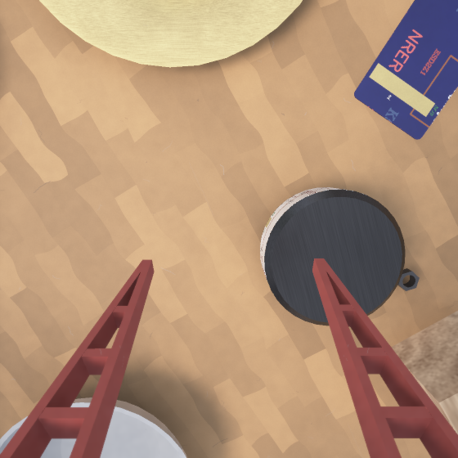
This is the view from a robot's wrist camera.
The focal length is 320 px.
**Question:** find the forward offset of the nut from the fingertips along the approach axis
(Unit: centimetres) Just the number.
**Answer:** 6.3

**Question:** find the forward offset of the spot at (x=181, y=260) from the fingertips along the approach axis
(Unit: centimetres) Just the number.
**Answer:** 7.0

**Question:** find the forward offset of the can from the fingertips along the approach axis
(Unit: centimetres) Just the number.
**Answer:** 4.8

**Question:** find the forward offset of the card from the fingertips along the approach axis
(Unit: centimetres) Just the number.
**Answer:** 11.9

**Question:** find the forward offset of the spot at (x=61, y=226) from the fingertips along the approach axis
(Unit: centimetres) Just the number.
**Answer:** 7.9

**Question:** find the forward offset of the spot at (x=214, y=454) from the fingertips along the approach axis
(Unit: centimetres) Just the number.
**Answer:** 0.9

